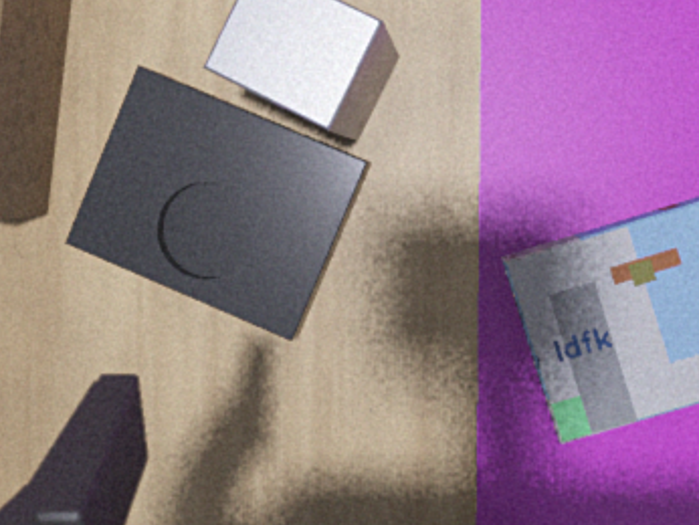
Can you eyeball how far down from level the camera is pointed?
82 degrees
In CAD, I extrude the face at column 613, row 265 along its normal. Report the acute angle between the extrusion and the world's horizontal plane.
90 degrees
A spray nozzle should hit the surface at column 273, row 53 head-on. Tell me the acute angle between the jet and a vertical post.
0 degrees
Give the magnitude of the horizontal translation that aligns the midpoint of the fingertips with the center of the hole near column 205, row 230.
8 centimeters
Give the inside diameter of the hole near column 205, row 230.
3 centimeters
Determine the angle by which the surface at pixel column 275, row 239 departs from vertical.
90 degrees
